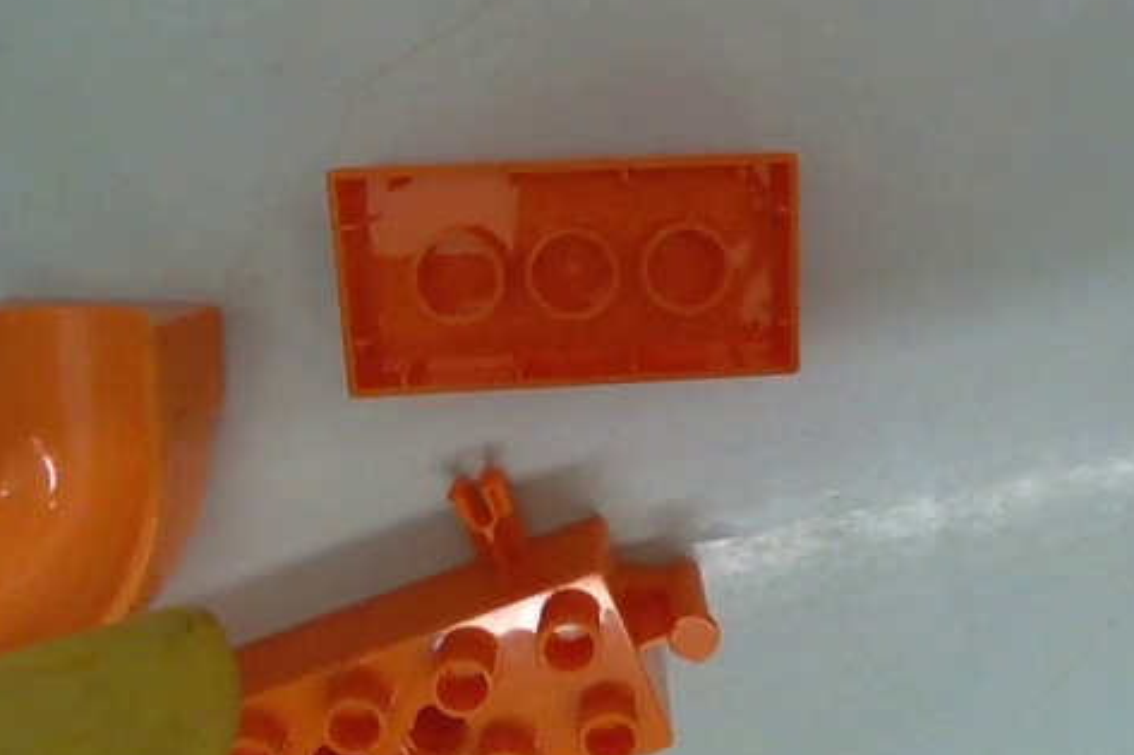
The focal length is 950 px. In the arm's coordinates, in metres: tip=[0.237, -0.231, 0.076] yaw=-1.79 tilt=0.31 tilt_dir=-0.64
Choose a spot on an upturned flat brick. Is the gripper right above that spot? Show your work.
Upturned flat brick: pixel (562, 272)
Going straight down, the gripper lands at: (653, 463)
Gap right in the picture ≈ -0.012 m
Gap up in the picture ≈ 0.032 m
Picture right, in the arm's axes = (cos(yaw), sin(yaw)) = (cos(-1.79), sin(-1.79)) = (-0.217, -0.976)
Picture up, in the arm's axes = (-sin(yaw), cos(yaw)) = (0.976, -0.217)
Move = gap right × picture right + gap up × picture up = -0.012 × (-0.217, -0.976) + 0.032 × (0.976, -0.217) = (0.034, 0.005) m
Goal = tip + move = (0.237, -0.231) + (0.034, 0.005) = (0.271, -0.226) m
Length of the move = √(0.034² + 0.005²) = 0.034 m
Lined up (within 0.02 m)? 0.034 ≥ 0.02, so no
